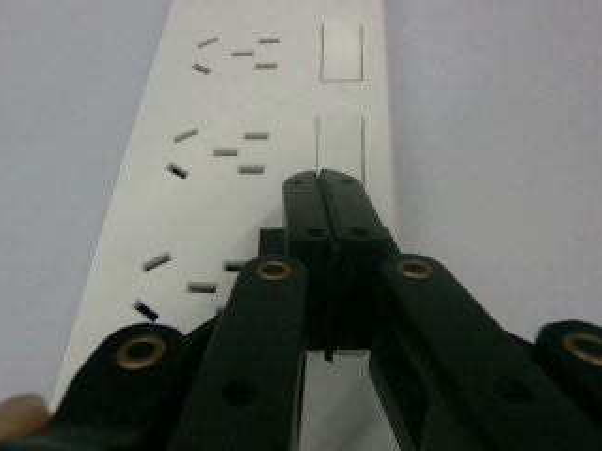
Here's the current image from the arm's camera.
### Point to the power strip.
(209, 151)

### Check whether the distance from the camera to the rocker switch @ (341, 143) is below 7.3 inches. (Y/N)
Y.

